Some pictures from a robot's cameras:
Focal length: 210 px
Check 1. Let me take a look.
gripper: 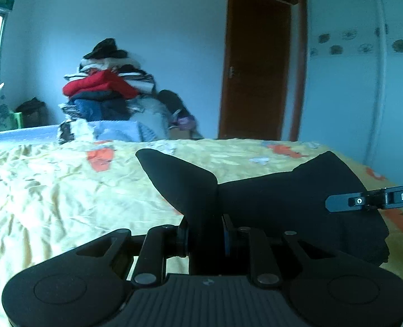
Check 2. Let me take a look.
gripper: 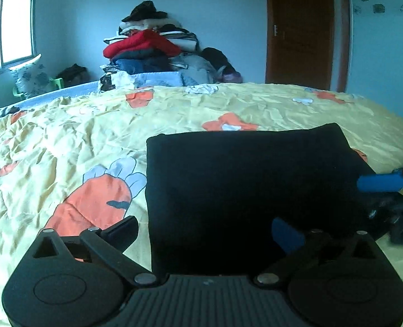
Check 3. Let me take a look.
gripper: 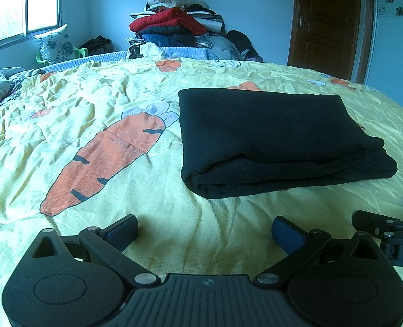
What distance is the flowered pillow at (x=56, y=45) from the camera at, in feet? 4.9 feet
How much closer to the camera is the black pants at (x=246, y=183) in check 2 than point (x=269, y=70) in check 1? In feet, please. 7.0 feet
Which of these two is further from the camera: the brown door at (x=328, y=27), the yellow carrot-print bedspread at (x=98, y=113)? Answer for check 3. The brown door
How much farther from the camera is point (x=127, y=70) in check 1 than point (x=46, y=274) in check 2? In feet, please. 5.8 feet
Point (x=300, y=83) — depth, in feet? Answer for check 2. 7.2 feet
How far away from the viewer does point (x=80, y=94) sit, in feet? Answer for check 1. 5.0 feet
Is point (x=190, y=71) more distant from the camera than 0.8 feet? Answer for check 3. Yes
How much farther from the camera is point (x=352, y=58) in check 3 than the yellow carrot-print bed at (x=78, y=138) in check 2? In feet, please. 4.8 feet
